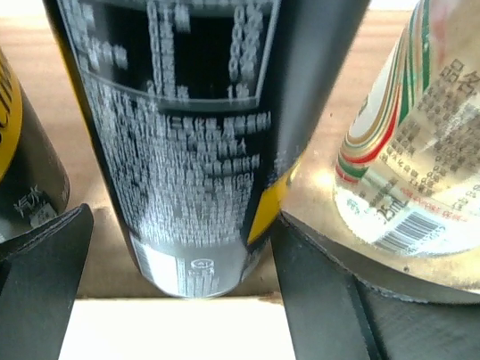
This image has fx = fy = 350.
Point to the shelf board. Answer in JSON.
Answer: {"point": [102, 267]}
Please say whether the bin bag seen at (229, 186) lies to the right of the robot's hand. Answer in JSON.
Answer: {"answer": null}
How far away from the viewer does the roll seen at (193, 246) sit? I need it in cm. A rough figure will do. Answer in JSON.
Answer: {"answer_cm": null}
